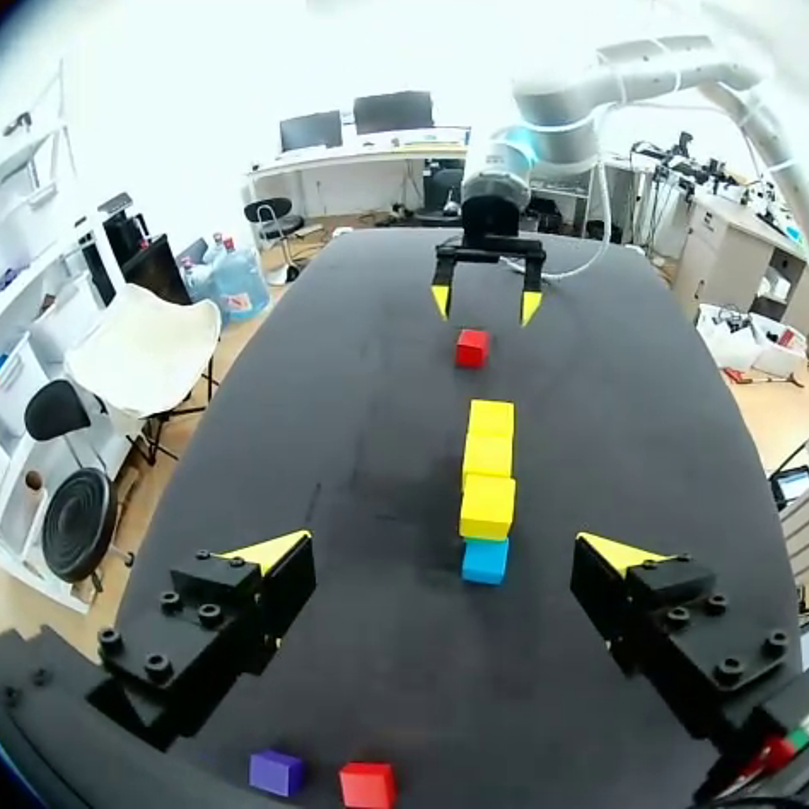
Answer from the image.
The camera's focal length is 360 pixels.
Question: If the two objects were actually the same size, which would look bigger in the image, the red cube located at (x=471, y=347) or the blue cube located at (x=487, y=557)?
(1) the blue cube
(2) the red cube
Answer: (1) the blue cube

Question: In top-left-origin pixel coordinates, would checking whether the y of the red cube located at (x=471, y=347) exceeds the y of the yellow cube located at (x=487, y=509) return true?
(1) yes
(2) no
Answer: (2) no

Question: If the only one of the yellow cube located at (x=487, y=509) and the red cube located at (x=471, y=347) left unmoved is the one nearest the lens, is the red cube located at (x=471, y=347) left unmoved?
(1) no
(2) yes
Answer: (1) no

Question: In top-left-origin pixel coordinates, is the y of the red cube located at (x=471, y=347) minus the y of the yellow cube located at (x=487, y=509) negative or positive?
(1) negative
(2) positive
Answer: (1) negative

